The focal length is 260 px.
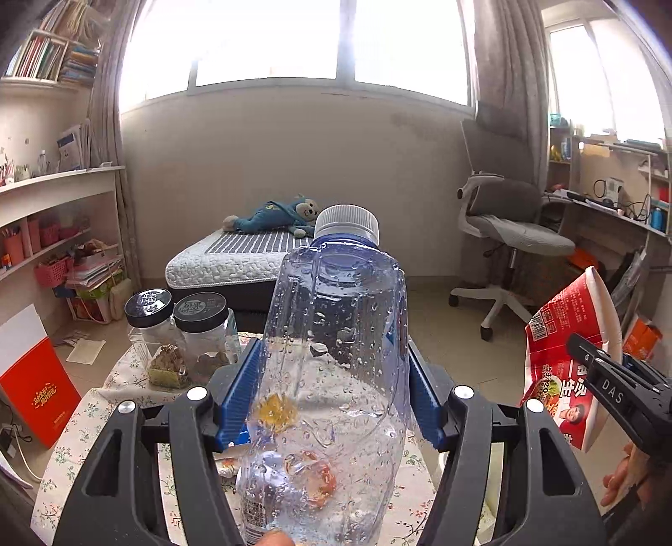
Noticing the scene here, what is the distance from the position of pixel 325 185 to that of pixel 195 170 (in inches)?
25.31

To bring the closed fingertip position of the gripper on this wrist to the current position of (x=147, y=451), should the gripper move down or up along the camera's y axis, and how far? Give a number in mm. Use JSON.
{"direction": "down", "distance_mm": 19}

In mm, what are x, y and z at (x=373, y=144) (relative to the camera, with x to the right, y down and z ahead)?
(202, -639, 1112)

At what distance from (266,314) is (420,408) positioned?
65.0 centimetres

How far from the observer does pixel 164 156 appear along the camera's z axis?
3.253ft

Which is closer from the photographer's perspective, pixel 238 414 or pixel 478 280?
pixel 238 414

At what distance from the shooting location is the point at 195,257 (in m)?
0.670

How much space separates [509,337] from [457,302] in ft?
1.155

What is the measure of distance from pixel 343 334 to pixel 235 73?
55.14 inches

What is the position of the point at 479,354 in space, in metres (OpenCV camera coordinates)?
(0.595, 0.306, 0.888)

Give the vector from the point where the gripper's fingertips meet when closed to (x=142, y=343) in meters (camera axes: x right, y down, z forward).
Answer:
(-0.305, 0.071, 0.198)

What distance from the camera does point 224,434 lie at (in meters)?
0.062

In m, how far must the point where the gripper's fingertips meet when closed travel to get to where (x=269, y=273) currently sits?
0.536

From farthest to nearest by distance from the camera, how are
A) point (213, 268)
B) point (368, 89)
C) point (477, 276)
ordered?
point (477, 276), point (368, 89), point (213, 268)

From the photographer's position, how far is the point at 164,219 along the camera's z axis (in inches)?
44.01

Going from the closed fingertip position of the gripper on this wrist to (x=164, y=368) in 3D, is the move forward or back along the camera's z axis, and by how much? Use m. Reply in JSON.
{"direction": "forward", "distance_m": 0.236}

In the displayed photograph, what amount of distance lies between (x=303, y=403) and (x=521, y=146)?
161.4cm

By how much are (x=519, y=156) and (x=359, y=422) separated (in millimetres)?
1551

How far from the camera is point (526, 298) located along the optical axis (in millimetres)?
1161

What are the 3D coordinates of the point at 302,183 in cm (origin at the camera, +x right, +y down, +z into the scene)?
(-13.4, -44.3, 115.3)

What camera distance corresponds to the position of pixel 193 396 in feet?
0.227

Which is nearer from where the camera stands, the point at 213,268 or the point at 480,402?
the point at 480,402

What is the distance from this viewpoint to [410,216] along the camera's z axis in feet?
4.172

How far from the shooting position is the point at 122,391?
1.074 feet

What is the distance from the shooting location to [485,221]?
3.136ft

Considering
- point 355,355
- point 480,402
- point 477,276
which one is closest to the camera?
point 480,402

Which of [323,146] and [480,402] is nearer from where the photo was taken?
[480,402]
